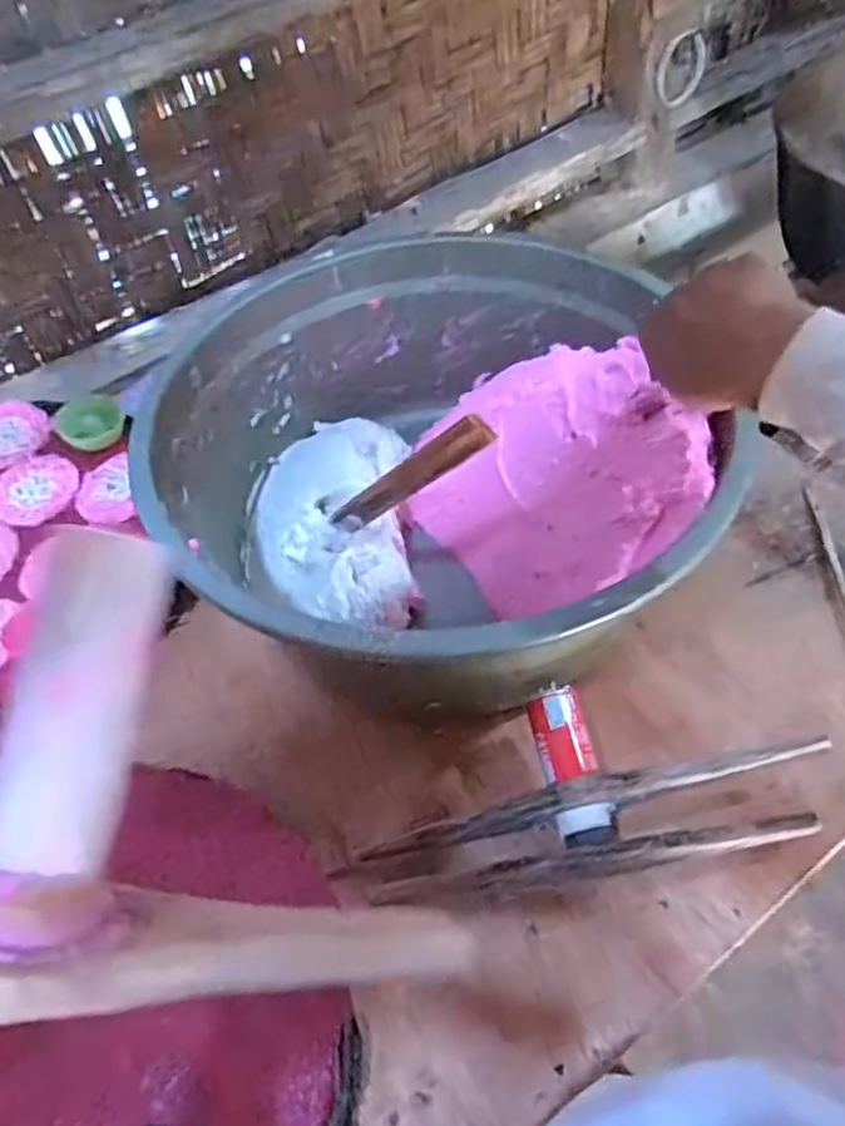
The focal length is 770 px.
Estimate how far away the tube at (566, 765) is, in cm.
49.7
